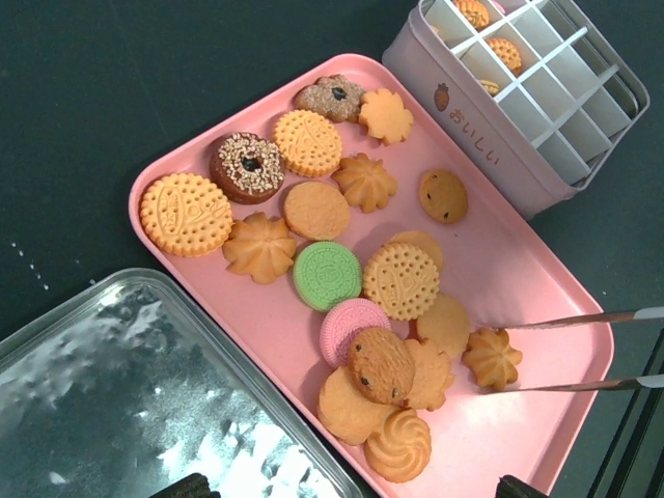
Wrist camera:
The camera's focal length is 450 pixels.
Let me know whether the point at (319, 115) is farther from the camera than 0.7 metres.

no

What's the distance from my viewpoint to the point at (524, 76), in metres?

0.342 metres

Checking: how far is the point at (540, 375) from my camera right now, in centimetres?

31.2 centimetres

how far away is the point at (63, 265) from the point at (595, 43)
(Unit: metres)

0.440 metres

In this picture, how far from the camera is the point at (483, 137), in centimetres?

32.6 centimetres

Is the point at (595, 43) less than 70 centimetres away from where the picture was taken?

yes

